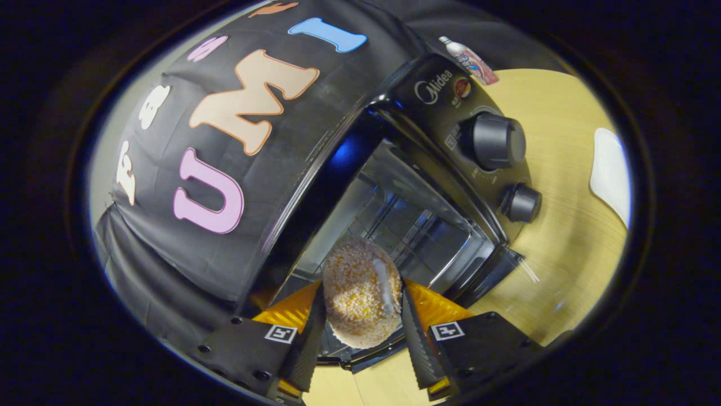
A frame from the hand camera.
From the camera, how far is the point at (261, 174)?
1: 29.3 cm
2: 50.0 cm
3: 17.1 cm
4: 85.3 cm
2
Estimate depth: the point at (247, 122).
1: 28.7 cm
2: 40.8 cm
2
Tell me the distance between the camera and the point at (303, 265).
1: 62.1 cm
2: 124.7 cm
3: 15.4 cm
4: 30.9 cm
4
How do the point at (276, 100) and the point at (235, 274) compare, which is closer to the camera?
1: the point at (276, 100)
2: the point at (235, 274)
1
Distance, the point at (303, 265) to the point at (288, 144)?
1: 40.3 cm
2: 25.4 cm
1
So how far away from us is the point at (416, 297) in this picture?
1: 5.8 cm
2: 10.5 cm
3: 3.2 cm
2
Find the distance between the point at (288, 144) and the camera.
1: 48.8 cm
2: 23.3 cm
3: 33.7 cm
1
